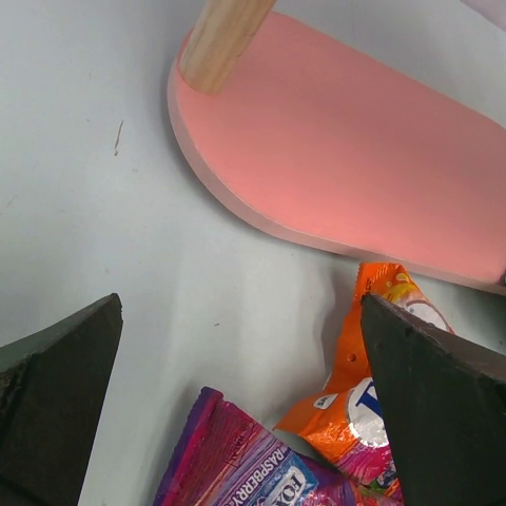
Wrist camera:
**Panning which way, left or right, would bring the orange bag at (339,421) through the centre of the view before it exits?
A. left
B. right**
B. right

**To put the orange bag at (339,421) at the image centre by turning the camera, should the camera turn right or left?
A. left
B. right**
B. right

